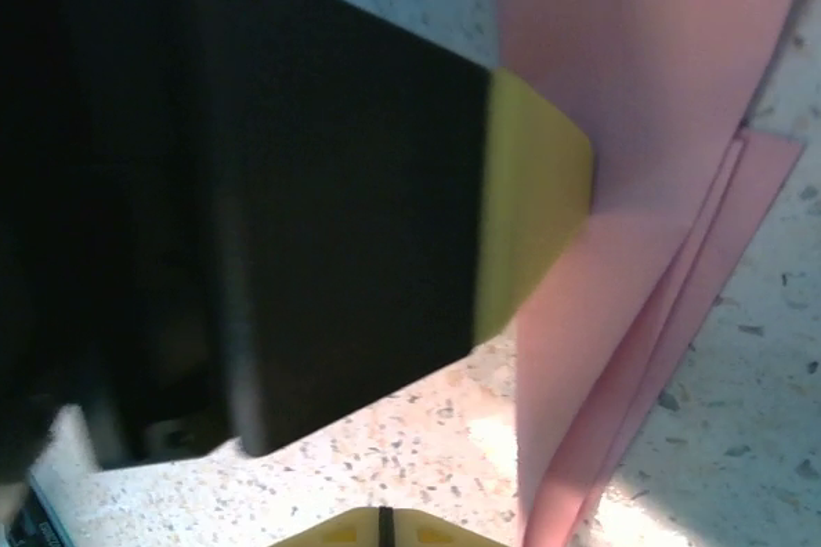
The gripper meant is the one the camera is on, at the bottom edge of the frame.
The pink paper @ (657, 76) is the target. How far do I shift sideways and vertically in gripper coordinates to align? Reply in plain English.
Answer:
To center the pink paper @ (657, 76) on the tool axis, the gripper moves 4.3 centimetres to the right and 7.2 centimetres up.
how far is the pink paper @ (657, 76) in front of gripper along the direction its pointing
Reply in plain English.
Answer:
Counting only the direction the gripper points, the pink paper @ (657, 76) is ahead of the jaw tips by 2.9 centimetres.
